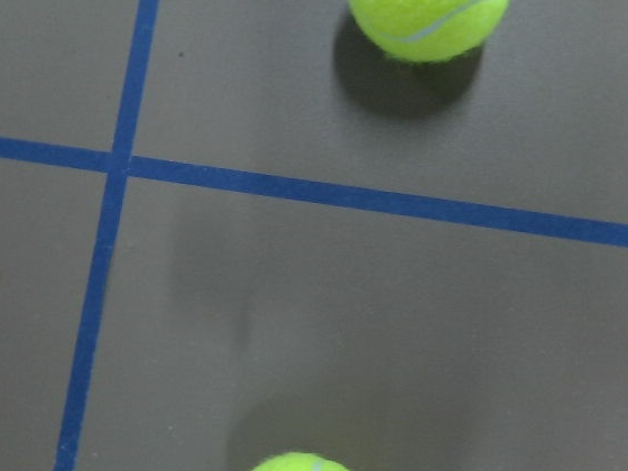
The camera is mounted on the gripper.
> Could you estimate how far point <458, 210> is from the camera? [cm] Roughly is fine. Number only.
24
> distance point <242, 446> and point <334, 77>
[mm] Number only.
177
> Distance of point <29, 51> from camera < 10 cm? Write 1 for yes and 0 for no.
0
